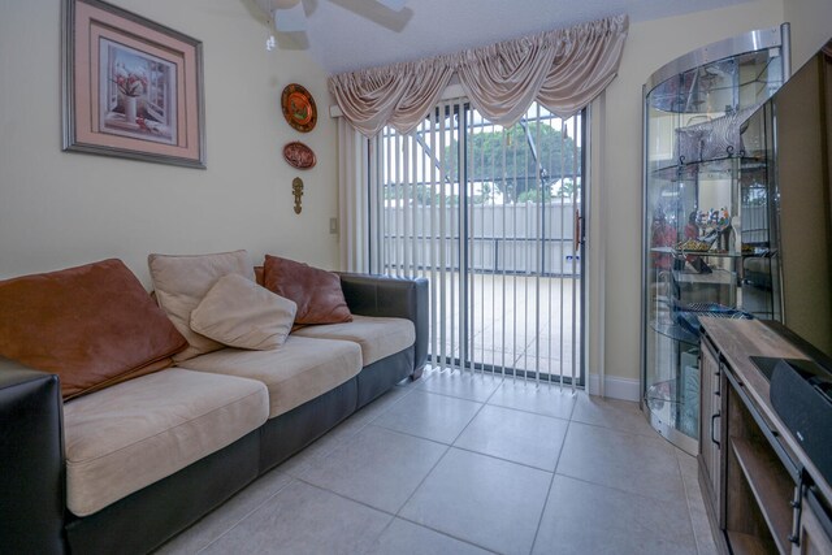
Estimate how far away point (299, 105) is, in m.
3.107
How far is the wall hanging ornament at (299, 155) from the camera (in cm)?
311.5
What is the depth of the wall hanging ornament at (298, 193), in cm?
314.1
